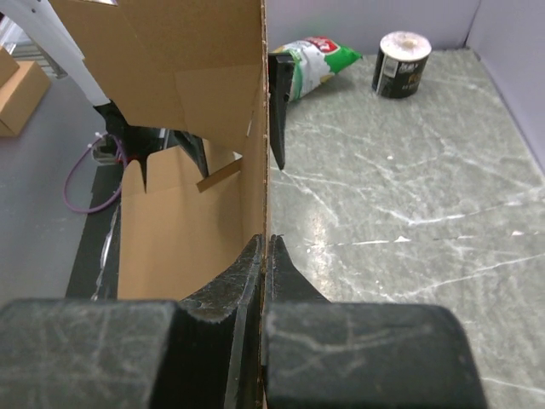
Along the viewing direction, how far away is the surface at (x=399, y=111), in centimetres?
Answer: 72.9
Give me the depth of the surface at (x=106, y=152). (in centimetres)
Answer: 69.4
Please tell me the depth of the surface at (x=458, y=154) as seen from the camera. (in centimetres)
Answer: 66.0
